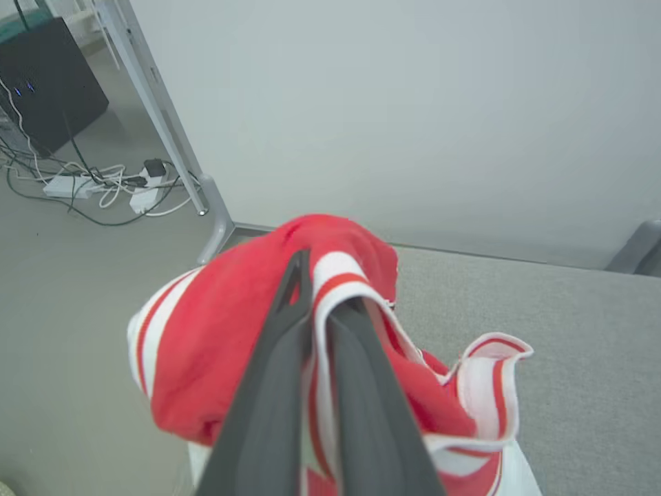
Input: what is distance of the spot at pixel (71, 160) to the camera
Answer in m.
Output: Around 1.54 m.
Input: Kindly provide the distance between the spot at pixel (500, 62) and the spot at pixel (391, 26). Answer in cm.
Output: I'd say 17 cm.
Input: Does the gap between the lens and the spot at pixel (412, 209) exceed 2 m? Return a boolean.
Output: false
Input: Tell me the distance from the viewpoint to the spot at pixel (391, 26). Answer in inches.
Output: 19 in, roughly.
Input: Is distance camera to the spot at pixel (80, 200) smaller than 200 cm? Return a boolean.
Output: true
